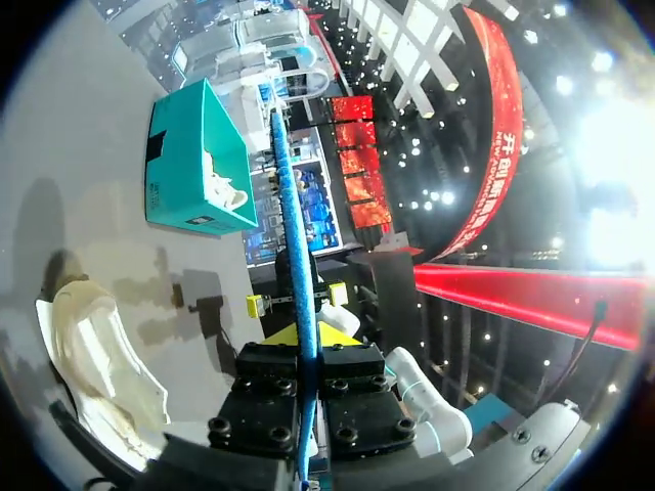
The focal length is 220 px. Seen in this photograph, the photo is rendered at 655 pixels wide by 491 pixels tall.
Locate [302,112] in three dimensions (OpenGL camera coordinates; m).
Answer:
(-0.574, 4.199, -5.909)

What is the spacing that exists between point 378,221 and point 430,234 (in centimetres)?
177.0

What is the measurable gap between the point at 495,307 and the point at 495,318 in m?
1.19

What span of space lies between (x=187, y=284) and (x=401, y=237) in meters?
6.55

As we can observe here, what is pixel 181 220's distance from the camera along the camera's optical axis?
14.52 inches

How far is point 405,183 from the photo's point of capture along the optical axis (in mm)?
6073

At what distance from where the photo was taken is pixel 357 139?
20.860 feet

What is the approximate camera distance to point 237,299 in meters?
0.72

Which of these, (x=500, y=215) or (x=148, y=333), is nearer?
(x=148, y=333)

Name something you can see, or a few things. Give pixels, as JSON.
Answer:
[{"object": "insole", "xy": [292, 225]}, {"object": "shoe", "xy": [91, 358]}]

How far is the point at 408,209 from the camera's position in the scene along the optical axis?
6.16m

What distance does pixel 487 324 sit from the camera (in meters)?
3.84

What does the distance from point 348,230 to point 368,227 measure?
663mm

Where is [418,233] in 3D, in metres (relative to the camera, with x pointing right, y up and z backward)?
(2.891, 0.334, -5.977)

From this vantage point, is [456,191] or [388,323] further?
[456,191]

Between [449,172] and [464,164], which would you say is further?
[449,172]

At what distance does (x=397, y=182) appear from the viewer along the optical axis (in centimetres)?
645.9

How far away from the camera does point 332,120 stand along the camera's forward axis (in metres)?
6.11
